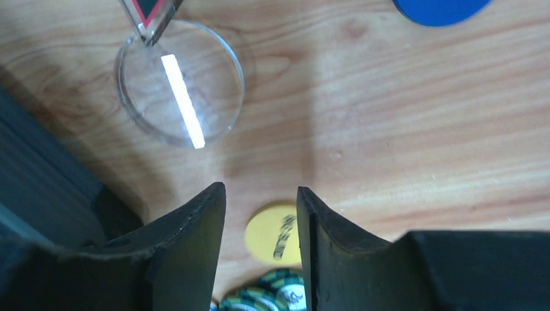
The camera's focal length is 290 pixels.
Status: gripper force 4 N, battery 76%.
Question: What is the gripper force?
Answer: The gripper force is 4 N.

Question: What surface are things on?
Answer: They are on a light brown surface with a wood grain.

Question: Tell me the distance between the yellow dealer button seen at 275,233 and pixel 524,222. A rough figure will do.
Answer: 15 centimeters

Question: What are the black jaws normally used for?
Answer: They are normally used for gripping and picking up objects.

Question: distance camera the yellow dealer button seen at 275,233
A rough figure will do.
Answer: 18 centimeters

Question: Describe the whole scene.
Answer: A black two-jawed gripper is over a wood-grain surface, with a yellow disc near its jaws. A clear disc, part of a blue disc and some green round pieces are also in view. A long dark object lies along the left side.

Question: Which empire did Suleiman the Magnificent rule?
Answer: The Ottoman Empire

